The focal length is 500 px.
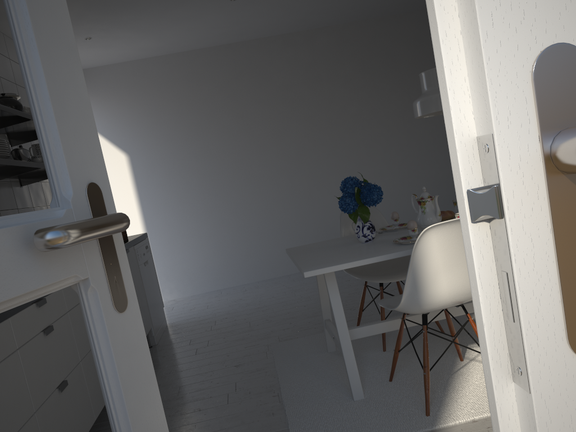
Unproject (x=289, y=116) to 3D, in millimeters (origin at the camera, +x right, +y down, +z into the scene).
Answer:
(15, -1294, 5430)

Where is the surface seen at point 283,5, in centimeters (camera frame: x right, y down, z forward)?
(-4, -205, 444)

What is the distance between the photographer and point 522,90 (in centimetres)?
33

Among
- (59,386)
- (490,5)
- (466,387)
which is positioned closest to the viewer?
(490,5)

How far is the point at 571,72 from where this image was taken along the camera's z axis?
1.08 ft

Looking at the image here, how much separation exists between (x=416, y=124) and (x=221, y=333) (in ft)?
10.8

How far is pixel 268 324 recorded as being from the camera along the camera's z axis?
383 cm

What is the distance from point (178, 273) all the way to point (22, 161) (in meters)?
2.95

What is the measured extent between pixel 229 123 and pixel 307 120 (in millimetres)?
851

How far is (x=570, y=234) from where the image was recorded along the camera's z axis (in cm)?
34

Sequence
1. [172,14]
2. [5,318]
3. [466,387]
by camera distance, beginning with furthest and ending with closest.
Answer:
[172,14]
[466,387]
[5,318]

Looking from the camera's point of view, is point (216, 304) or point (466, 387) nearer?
point (466, 387)

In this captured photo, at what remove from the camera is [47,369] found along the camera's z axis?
6.33 feet

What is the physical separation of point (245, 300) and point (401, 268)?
213cm

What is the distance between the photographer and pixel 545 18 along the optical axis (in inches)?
12.9

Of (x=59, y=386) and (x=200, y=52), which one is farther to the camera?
(x=200, y=52)

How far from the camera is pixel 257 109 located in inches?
212

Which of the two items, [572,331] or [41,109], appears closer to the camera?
[572,331]

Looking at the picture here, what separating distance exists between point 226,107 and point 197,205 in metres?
1.10

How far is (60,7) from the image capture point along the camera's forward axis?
800 millimetres

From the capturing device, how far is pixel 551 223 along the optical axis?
1.11 ft

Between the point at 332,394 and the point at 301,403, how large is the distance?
0.16m

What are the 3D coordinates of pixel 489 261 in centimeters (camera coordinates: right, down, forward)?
(15, 2, 36)
